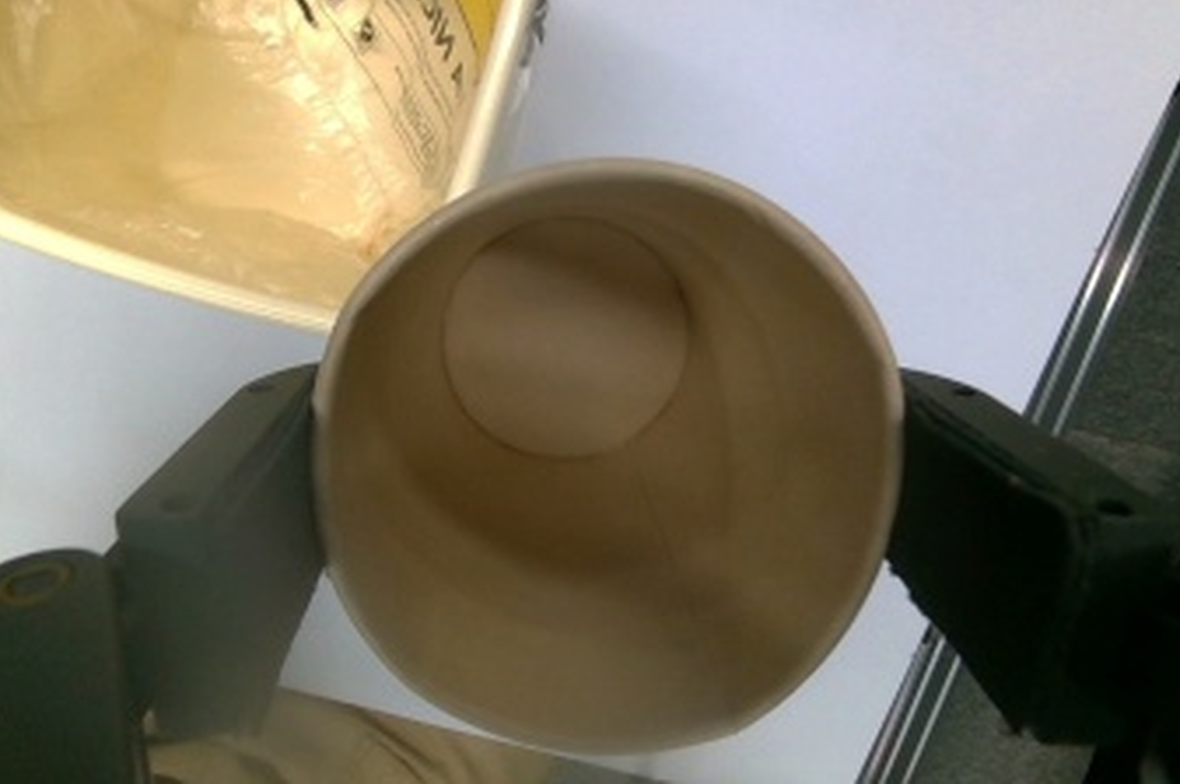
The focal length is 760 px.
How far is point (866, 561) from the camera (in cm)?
8.3
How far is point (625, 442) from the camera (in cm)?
16.6
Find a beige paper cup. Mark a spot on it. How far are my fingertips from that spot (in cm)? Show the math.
Where the fingertips would meet: pixel (591, 407), depth: about 11.2 cm
Beige paper cup: pixel (611, 407), depth: about 16.4 cm
Forward = object depth - fingertip depth = 16.4 - 11.2 = 5.2 cm
Right of the fingertips: about 0.8 cm
Down from the fingertips: about 0.3 cm
Straight-line distance = sqrt(forward^2 + right^2 + down^2) = sqrt(5.2^2 + 0.8^2 + 0.3^2) = 5.3 cm
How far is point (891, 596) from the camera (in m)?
0.444
